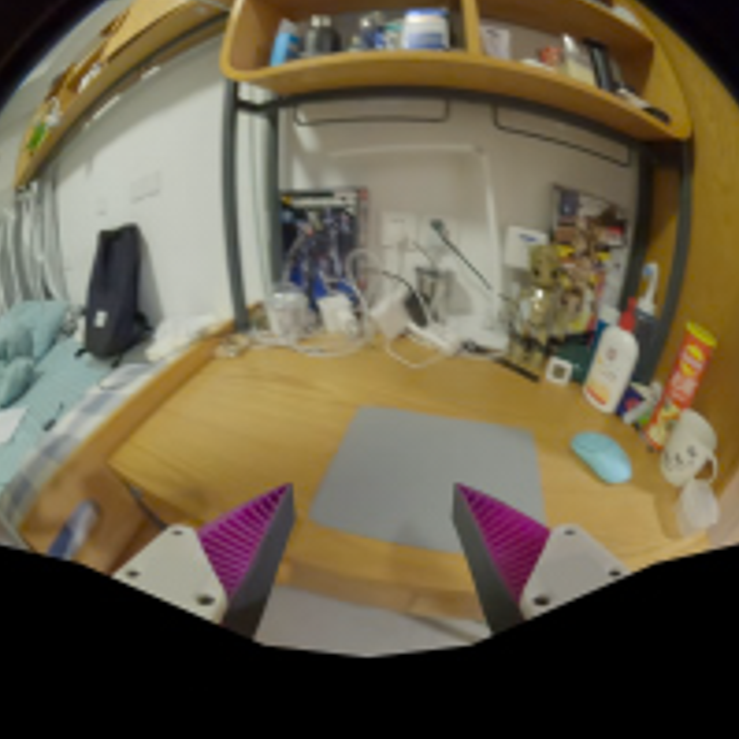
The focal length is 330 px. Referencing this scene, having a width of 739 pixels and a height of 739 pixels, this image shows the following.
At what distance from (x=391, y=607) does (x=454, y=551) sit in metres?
0.101

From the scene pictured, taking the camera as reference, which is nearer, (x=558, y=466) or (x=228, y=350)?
(x=558, y=466)

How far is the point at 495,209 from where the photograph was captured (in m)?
0.612

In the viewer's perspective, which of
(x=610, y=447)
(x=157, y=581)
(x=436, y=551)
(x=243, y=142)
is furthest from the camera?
(x=243, y=142)

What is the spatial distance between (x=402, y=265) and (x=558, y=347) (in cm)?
39.8

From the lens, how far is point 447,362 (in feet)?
1.980

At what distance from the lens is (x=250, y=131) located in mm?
599

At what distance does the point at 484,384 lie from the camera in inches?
21.36

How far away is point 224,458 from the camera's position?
1.303 feet

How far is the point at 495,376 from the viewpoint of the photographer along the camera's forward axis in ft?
1.848

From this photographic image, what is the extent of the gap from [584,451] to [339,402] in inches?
14.84

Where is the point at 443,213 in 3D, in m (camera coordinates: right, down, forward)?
(0.165, -0.344, 0.647)

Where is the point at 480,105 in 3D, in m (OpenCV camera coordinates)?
(0.240, -0.563, 0.487)

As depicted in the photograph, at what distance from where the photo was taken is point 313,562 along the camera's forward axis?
0.281 metres

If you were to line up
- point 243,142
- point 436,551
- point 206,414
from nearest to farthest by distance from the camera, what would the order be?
point 436,551
point 206,414
point 243,142

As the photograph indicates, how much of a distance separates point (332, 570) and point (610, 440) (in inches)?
16.39

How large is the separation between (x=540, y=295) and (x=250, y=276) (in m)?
0.715

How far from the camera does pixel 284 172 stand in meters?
0.668

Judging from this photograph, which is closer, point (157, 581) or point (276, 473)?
point (157, 581)

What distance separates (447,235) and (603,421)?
0.504 m

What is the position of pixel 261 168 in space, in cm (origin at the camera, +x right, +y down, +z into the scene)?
(-26.4, -49.0, 65.3)

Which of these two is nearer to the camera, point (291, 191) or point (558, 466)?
point (558, 466)

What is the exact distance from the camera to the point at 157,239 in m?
0.815
